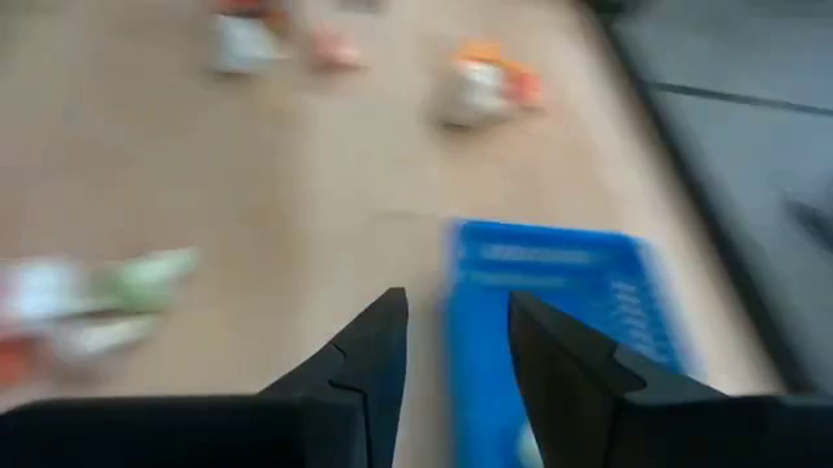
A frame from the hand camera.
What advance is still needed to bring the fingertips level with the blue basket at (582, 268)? 12.5cm
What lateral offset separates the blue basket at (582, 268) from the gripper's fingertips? right by 8.3cm
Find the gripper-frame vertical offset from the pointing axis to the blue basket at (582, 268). down by 4.8cm
